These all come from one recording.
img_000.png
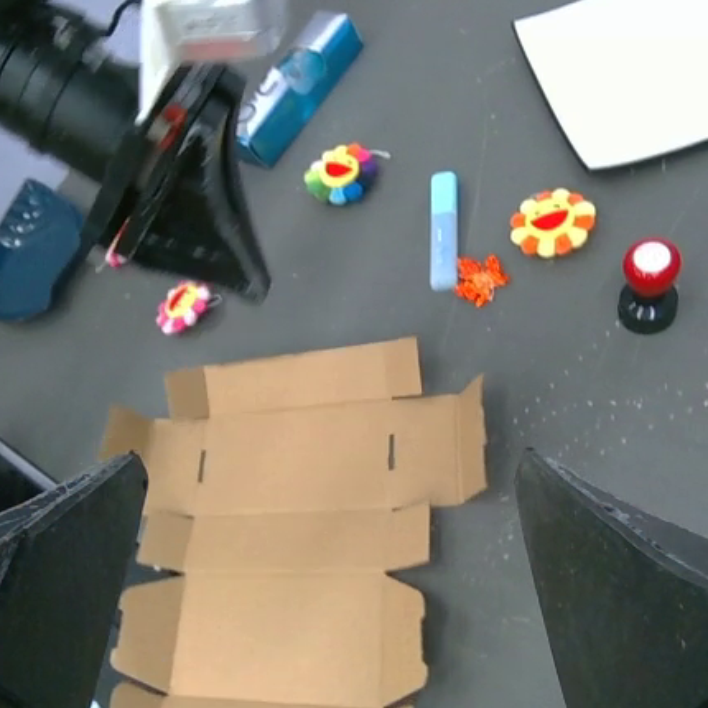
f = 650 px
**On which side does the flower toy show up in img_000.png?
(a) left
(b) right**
b

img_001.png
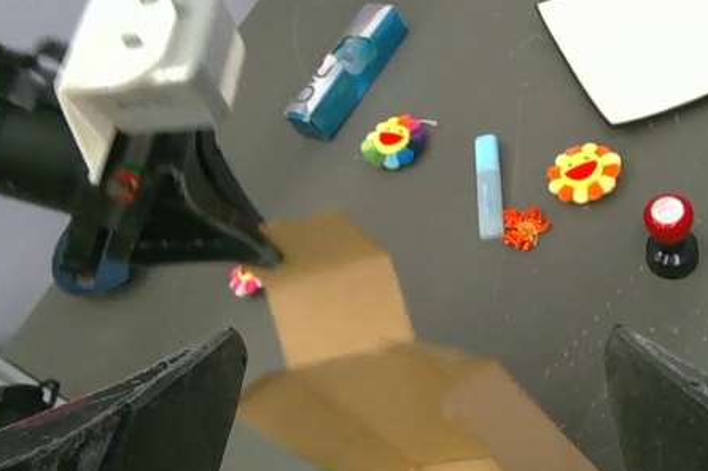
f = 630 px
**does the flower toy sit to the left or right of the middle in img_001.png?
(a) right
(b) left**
a

